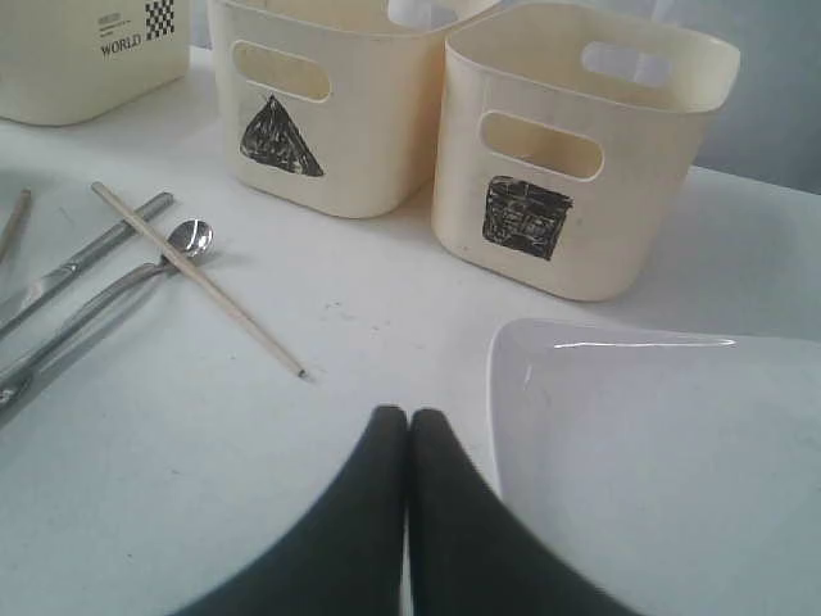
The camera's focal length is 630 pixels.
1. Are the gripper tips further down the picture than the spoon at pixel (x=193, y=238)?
Yes.
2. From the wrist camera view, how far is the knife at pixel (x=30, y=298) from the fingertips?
347 mm.
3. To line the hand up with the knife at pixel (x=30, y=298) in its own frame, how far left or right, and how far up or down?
223 mm left, 71 mm down.
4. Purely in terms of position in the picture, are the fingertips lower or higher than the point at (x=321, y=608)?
Higher.
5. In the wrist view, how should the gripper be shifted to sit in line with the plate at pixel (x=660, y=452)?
134 mm right, 129 mm down.
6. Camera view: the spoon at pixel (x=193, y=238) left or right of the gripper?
Left.
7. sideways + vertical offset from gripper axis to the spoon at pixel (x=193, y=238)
144 mm left, 52 mm down.
